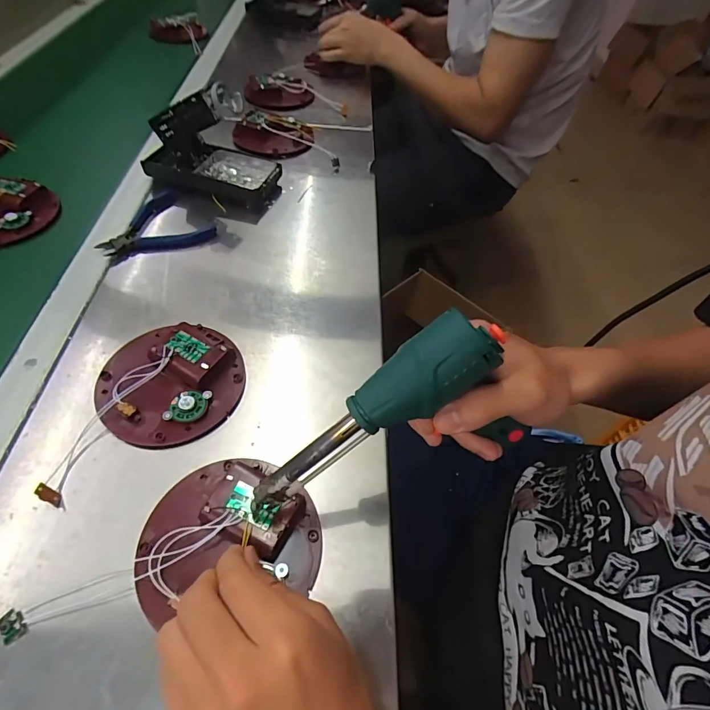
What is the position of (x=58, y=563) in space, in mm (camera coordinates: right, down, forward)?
(-200, 141, 277)

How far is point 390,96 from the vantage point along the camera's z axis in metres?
1.022

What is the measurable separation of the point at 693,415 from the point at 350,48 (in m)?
0.877

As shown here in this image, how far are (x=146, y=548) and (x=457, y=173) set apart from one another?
98.4 cm

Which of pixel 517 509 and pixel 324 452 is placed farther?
pixel 517 509

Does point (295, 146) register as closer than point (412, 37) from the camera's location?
Yes

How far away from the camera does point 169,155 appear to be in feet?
1.804

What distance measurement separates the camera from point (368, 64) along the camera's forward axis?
2.802 ft

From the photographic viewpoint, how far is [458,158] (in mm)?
972

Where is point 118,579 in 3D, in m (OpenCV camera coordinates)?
(-0.159, 0.151, 0.275)

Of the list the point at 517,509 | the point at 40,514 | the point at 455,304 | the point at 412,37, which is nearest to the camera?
the point at 40,514

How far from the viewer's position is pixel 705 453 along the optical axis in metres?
0.207

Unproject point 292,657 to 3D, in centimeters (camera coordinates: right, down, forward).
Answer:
(-2.9, 13.8, 18.6)

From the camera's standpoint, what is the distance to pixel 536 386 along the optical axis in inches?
9.75

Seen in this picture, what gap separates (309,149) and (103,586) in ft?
1.953

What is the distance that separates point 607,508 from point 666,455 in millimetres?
64

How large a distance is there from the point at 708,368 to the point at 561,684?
0.257m

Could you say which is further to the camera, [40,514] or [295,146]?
[295,146]

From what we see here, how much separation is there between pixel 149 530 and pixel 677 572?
1.033 feet

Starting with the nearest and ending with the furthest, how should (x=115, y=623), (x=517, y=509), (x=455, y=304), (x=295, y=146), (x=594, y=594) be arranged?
(x=594, y=594), (x=115, y=623), (x=517, y=509), (x=295, y=146), (x=455, y=304)

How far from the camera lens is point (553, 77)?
2.529 feet

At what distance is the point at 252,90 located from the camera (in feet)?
2.377

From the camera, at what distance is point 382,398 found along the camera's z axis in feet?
0.757
